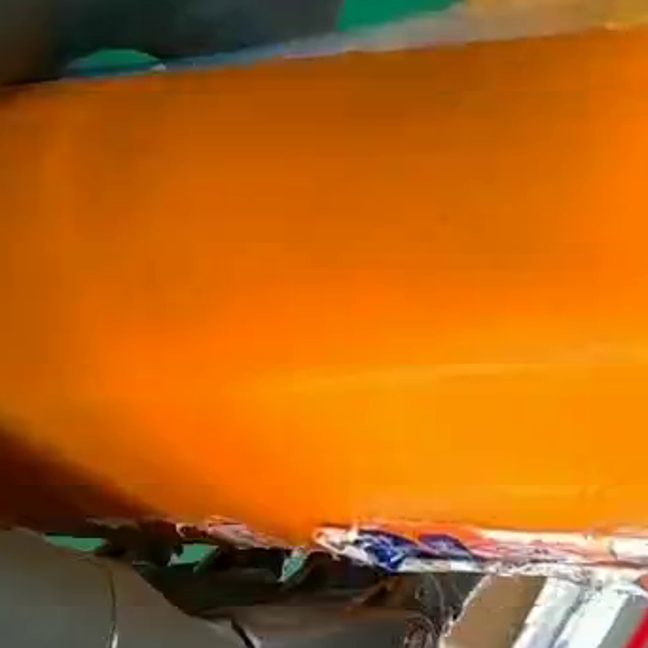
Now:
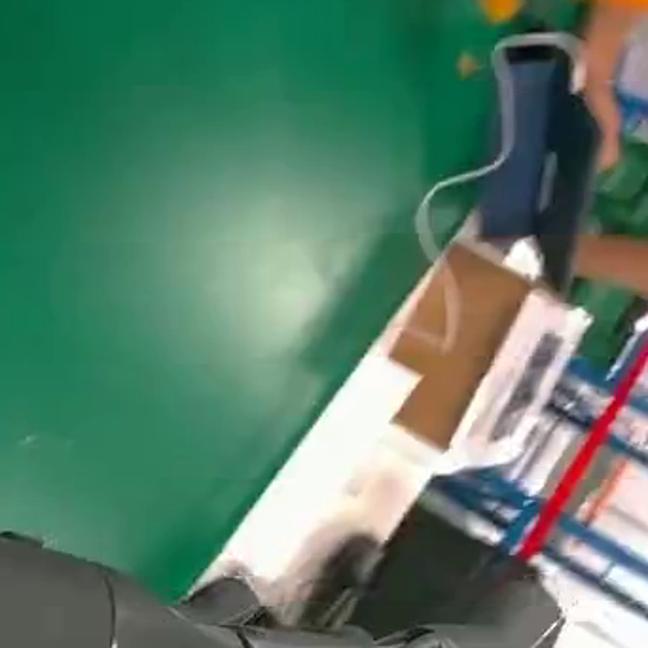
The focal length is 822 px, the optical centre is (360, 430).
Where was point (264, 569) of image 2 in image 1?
out of view
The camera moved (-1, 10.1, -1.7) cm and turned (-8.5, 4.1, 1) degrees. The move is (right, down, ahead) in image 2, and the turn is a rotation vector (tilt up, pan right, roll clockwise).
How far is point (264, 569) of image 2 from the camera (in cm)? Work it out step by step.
Same point in image 1: out of view, so can't triangulate
Depth by eye ≈ 84.1 cm
